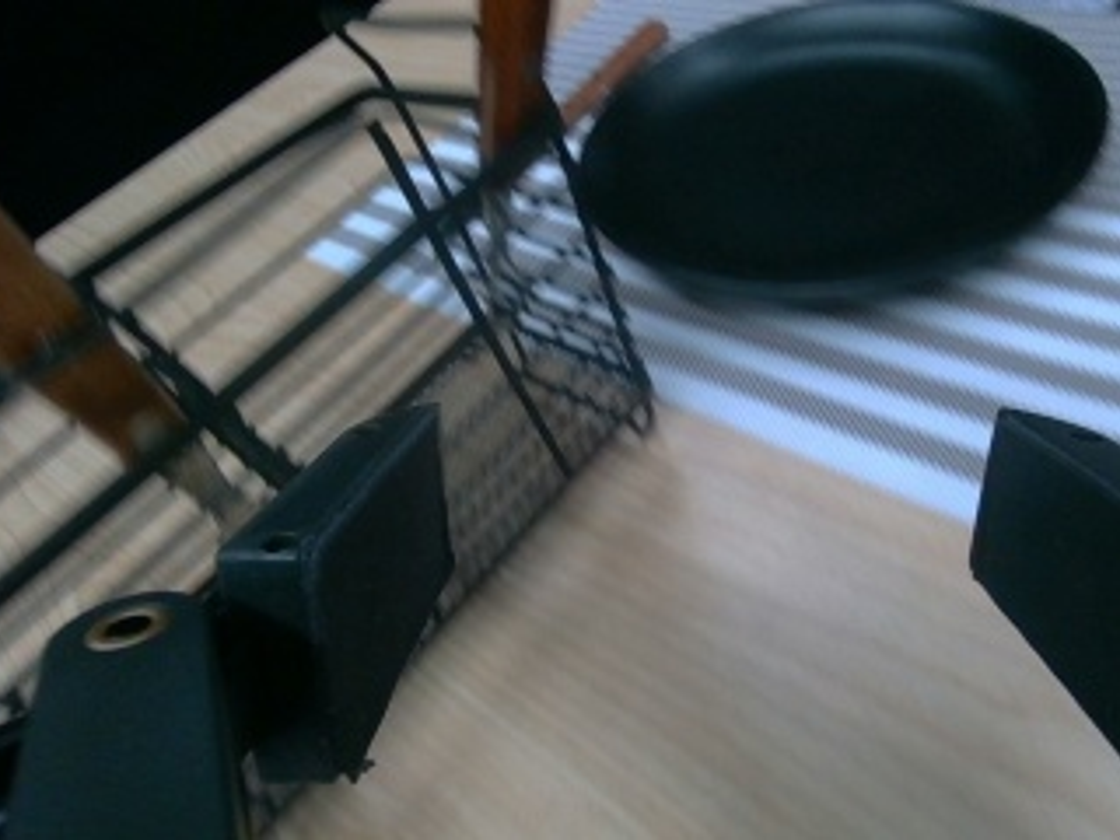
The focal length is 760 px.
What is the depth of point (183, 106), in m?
1.03
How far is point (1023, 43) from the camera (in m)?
0.33
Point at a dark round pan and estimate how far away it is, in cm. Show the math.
Position in the image: (852, 141)
Endpoints: (586, 150), (1097, 150)
Size in the image = 1097 - 586 = 511 px
Physical size ~ 20.3 cm
Depth = focal length * physical size / size in the image = 760 * 20.3 / 511 = 30.2 cm
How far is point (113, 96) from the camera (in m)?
0.96
